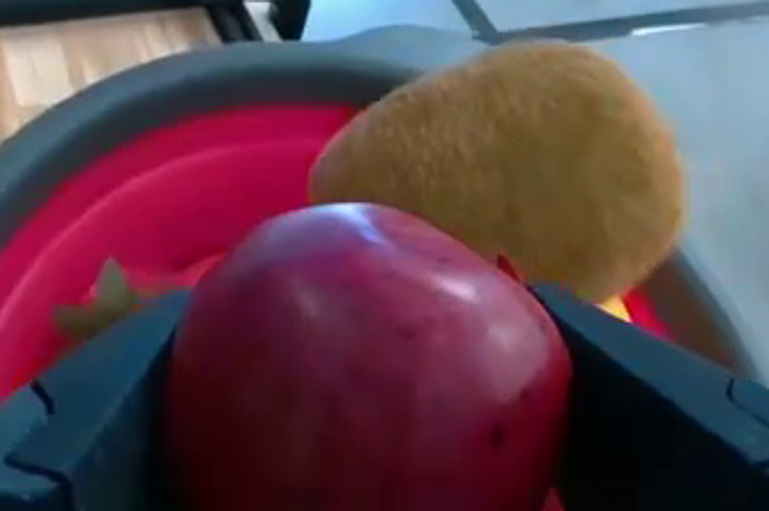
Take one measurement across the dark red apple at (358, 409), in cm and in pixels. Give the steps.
True size ≈ 4.4 cm
Endpoints: (166, 404), (564, 416)
Apparent size = sqrt((564 - 166)^2 + (416 - 404)^2) = 398 px
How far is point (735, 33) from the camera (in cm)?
233.5
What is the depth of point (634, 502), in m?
0.075
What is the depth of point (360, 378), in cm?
7.2
